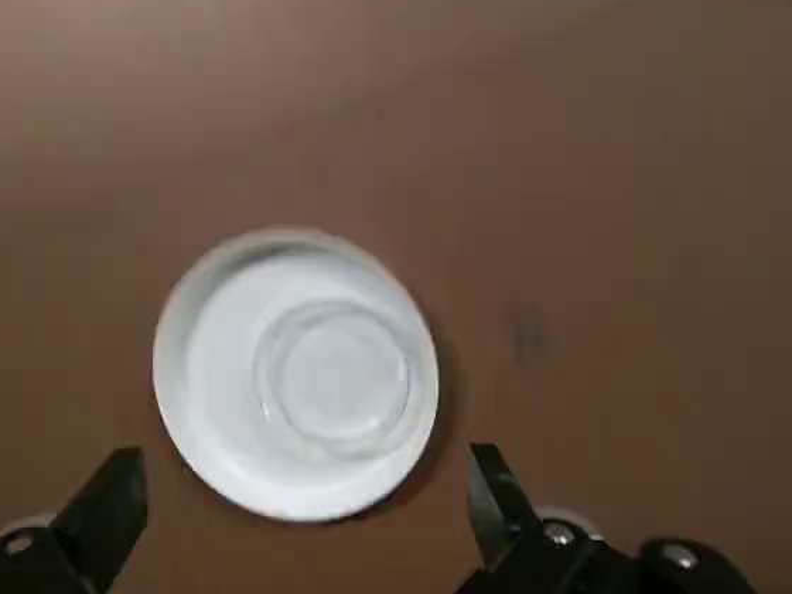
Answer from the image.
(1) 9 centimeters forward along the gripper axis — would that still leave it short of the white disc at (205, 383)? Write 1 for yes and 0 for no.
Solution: 1
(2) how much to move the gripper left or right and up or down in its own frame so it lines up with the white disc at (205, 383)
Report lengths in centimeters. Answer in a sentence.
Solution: The gripper should go 8.6 centimeters left and 5.7 centimeters down.
